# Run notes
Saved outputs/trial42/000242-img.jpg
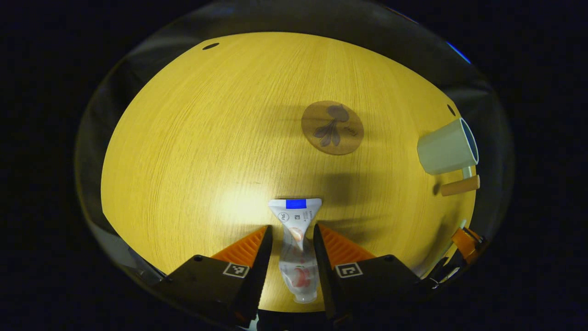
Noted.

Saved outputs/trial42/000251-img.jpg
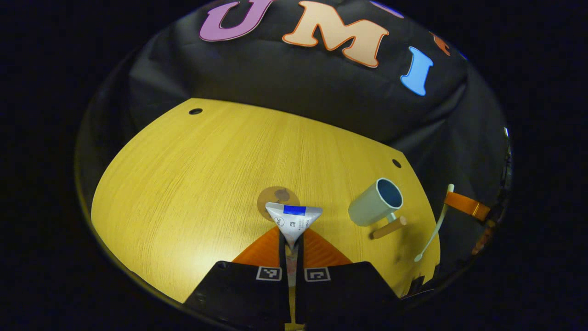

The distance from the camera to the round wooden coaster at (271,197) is 26.3 cm.
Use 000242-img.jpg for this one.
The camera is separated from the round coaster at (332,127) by 15.9 cm.
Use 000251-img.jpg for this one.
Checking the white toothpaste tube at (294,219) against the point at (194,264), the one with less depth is the white toothpaste tube at (294,219).
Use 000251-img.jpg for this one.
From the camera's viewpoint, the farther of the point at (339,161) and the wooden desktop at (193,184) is the point at (339,161).
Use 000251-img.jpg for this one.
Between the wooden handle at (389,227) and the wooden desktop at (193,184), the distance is 37.8 cm.
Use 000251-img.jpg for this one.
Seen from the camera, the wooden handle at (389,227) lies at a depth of 20.4 cm.
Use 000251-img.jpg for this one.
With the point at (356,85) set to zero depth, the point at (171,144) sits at -15.0 cm.
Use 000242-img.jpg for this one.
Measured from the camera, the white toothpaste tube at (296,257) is 11.7 cm away.
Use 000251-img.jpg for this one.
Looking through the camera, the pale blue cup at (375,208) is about 21.4 cm away.
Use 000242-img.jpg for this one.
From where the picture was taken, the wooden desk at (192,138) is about 14.7 cm away.
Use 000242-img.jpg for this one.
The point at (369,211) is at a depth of 14.6 cm.
